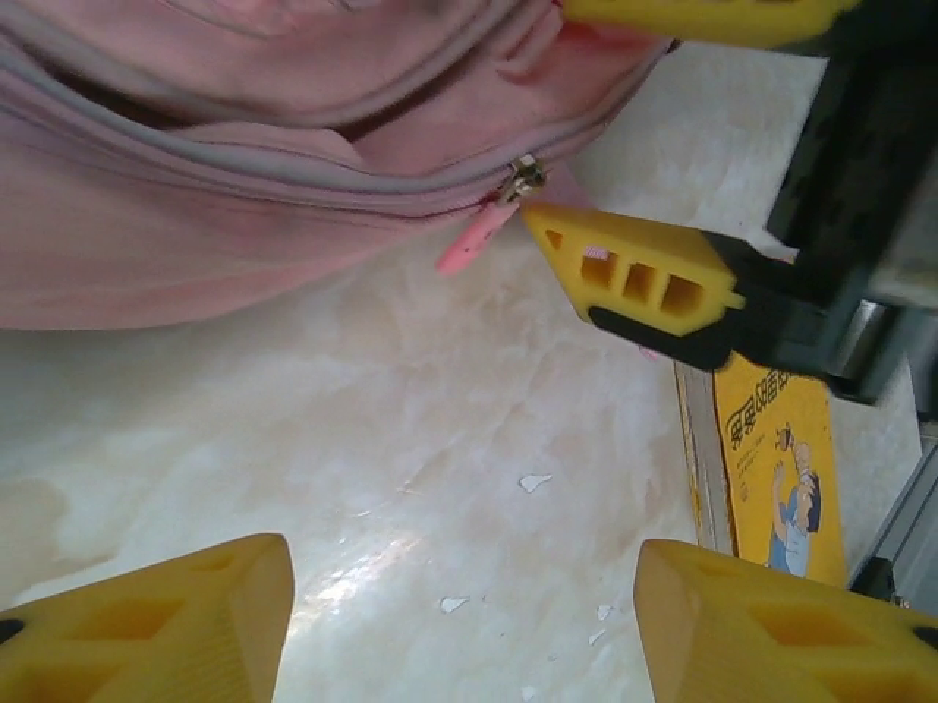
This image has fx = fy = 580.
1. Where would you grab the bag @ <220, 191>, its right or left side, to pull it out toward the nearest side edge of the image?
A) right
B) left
B
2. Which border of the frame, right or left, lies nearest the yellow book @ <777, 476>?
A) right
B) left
A
